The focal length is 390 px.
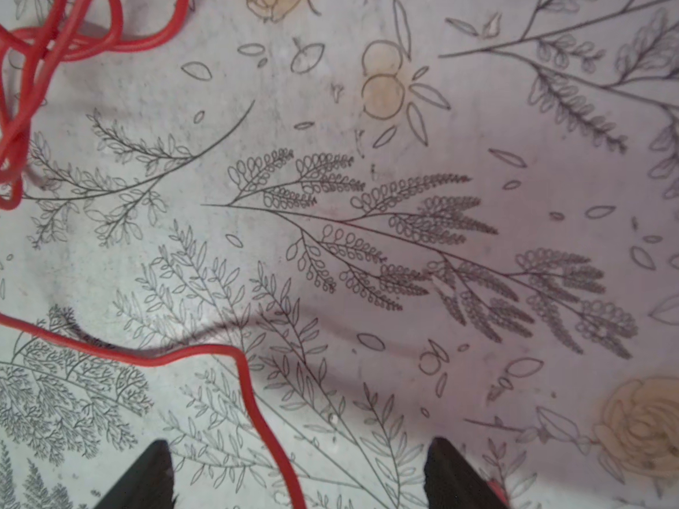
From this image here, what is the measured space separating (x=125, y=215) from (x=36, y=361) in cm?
6.5

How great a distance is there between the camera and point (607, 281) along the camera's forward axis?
0.335 ft

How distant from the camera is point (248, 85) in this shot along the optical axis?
0.333ft

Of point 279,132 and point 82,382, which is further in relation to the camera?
point 82,382

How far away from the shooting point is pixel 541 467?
0.114 m

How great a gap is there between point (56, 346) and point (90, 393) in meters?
0.019

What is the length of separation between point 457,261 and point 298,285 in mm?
43

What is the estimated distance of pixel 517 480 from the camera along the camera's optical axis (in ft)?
0.380

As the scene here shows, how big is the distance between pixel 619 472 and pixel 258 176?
0.121 meters

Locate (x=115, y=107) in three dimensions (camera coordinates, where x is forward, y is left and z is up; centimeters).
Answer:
(10.6, 6.6, 4.1)

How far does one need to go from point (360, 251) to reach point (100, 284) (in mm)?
84

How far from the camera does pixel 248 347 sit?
0.385 ft

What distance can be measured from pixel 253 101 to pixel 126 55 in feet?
0.131

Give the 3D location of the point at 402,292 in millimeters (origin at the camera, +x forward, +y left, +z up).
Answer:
(108, -16, -10)

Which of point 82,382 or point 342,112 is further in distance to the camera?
point 82,382

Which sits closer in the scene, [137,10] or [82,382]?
[137,10]

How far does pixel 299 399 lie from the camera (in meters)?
0.119

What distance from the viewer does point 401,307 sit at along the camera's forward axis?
109 mm

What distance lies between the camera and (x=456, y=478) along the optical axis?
8.2 centimetres

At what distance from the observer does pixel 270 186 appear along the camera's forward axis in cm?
10.6

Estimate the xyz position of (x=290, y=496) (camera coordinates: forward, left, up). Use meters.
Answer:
(0.124, 0.016, -0.071)
